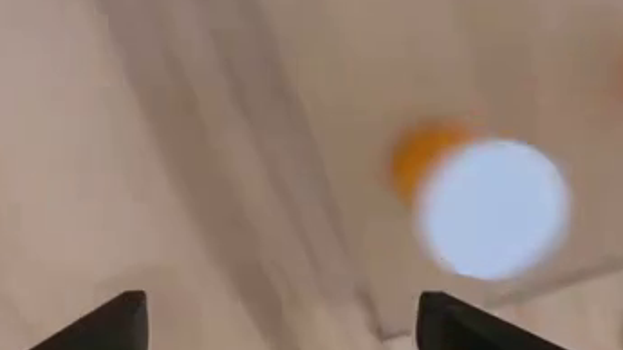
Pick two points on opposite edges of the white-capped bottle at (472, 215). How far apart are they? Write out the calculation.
Real size ≈ 4.4 cm
Opposite edges: (458, 273), (493, 137)
Apparent size = √((493 − 458)² + (273 − 137)²) = 140 px
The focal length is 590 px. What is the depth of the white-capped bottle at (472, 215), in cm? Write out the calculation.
Depth = focal length × real size ÷ apparent size = 590 × 4.4 ÷ 140 = 18.5 cm
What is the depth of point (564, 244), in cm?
25.4
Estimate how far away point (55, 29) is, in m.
0.283
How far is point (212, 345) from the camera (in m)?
0.330
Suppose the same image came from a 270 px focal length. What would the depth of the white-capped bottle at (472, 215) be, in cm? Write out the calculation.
Depth = focal length × real size ÷ apparent size = 270 × 4.4 ÷ 140 = 8.5 cm
